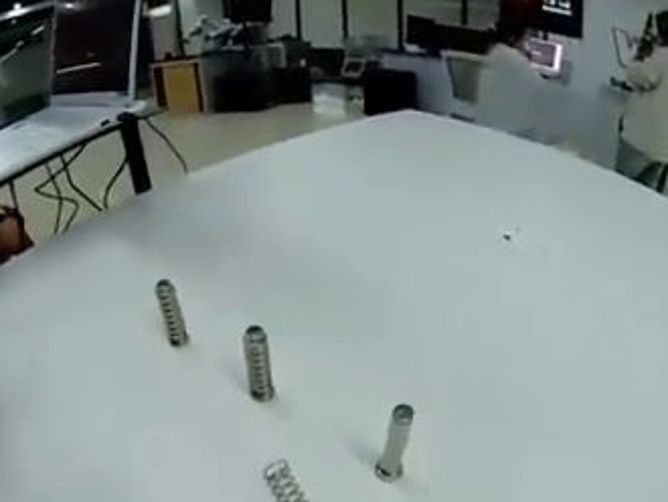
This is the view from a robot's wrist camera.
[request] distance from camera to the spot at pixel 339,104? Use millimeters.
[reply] 5092 millimeters from the camera.
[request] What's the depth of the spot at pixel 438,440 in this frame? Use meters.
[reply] Maybe 0.253 meters.
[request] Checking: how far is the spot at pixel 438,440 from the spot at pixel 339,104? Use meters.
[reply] Approximately 5.213 meters.
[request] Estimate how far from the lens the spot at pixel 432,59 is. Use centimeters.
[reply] It's roughly 428.1 centimeters from the lens.
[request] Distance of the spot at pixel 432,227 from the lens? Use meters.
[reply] Approximately 0.518 meters.
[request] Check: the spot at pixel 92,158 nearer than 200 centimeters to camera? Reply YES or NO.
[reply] NO
